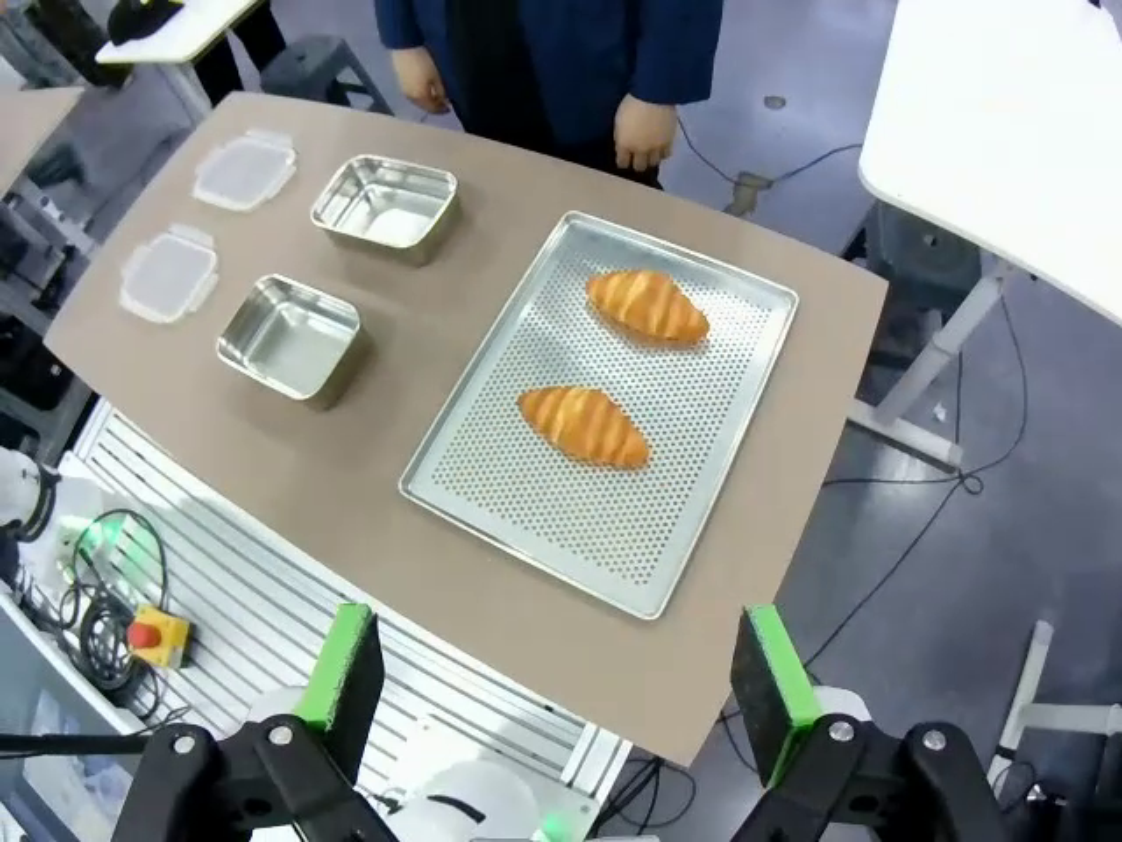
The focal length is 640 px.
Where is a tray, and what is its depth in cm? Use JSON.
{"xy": [609, 530], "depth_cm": 63.4}
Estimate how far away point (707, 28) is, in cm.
71.6
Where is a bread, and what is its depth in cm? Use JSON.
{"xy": [582, 421], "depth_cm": 62.9}
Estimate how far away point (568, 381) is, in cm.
69.6
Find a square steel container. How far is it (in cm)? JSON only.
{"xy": [383, 202], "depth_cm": 82.1}
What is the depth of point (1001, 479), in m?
1.437
